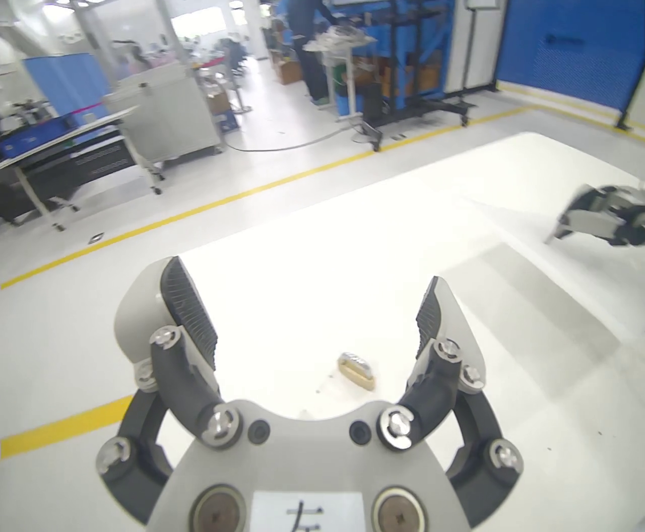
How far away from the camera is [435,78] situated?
2.574 m

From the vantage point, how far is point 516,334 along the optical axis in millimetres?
289

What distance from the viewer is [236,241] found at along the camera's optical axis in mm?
491

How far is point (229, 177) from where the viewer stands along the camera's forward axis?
2414 millimetres

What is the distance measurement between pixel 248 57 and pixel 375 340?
8.369m

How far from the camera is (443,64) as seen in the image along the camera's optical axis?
8.119 feet

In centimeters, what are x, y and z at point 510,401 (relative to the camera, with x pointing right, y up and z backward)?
(21.4, -14.7, -24.7)

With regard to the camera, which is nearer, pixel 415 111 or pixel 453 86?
pixel 415 111

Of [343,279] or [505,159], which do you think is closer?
[343,279]

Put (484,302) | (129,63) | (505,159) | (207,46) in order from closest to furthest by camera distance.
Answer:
(484,302), (505,159), (129,63), (207,46)

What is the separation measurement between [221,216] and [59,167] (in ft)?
6.119

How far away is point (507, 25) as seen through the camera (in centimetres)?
228.9

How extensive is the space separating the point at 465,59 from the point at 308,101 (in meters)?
2.260

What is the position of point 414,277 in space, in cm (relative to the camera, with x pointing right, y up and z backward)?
(15.5, -1.7, -36.9)

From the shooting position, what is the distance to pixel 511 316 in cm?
30.5

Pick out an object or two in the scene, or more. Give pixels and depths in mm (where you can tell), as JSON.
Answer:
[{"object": "white table", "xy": [504, 202]}, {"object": "padlock", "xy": [358, 369], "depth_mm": 261}]

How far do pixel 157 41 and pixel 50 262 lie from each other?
8.021 ft

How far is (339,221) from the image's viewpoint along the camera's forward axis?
48.6cm
